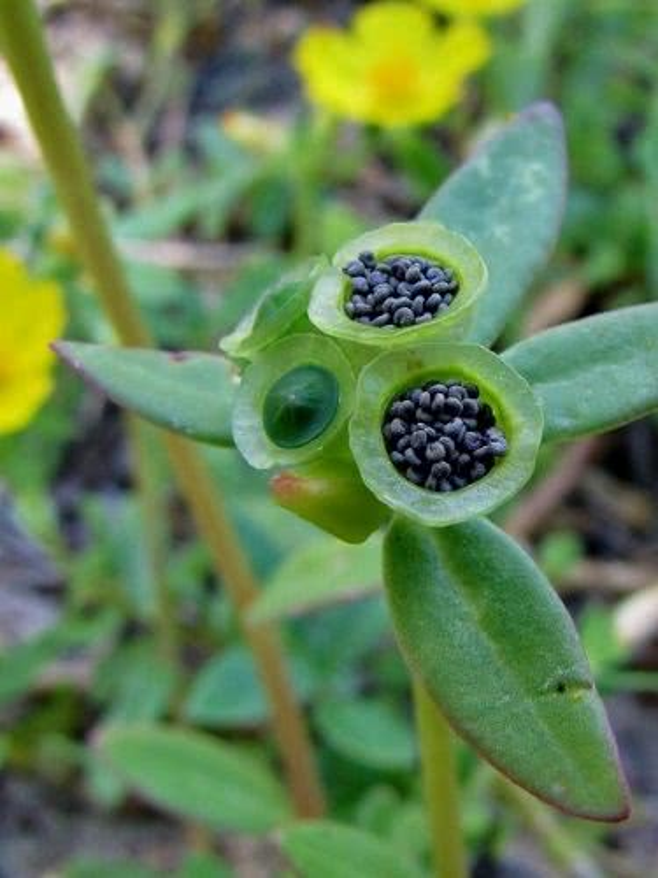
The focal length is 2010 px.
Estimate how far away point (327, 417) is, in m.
0.083
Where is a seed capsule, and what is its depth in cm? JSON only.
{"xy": [443, 436], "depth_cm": 8.1}
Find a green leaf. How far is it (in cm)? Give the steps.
Location: (504, 661)
Edge pixels: (402, 520), (609, 819)
Size in pixels = sqrt((609 - 402)**2 + (819 - 520)**2) = 364 px
Real size ~ 1.5 cm
Depth = focal length * real size / size in pixels = 2010 * 1.5 / 364 = 8.3 cm
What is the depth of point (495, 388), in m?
0.082
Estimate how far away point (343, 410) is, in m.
0.082
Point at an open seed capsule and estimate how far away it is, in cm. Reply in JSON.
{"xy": [444, 431], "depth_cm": 8.2}
